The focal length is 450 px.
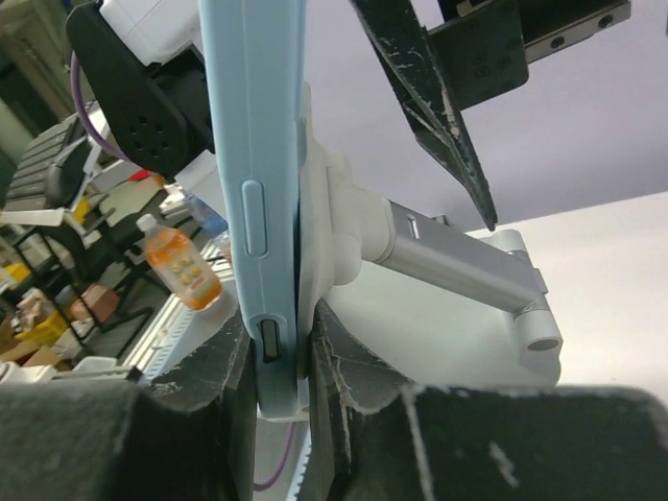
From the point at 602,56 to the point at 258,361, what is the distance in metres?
0.612

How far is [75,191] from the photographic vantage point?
1.738 feet

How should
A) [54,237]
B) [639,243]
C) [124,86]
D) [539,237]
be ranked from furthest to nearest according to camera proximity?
[54,237]
[539,237]
[639,243]
[124,86]

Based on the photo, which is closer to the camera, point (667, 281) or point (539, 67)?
point (667, 281)

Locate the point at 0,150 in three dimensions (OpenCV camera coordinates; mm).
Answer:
(-3619, -1086, 4532)

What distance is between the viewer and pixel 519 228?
0.648m

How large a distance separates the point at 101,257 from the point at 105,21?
2817 millimetres

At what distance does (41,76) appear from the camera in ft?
15.073

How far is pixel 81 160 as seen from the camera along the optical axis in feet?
1.762

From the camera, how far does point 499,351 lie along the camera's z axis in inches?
6.77

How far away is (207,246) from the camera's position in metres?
1.089

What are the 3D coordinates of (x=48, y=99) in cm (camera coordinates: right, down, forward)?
(-314.7, -166.8, 466.3)

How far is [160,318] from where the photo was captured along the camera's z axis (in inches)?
35.36

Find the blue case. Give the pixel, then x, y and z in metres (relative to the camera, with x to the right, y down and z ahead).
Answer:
(252,188), at (-0.014, -0.011, 0.077)

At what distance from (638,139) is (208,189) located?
0.546 metres

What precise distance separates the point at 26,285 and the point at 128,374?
7.831 feet

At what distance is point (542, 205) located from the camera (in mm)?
693

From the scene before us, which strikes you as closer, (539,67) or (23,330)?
(539,67)
